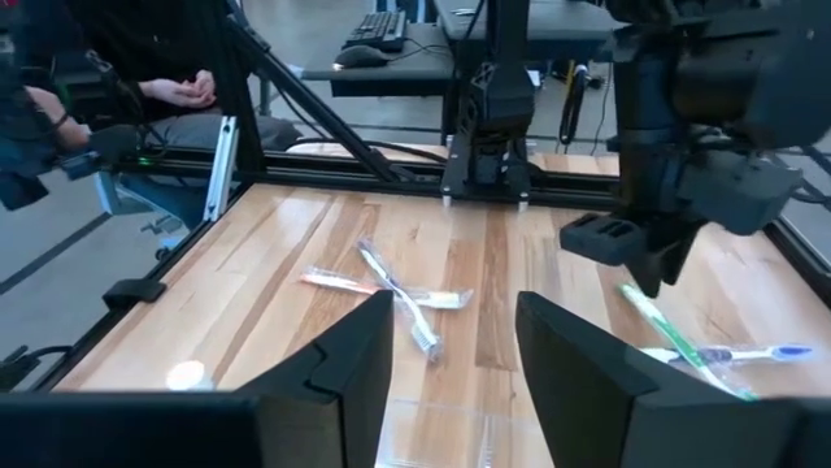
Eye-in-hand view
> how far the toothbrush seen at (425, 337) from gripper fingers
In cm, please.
About 29.7cm
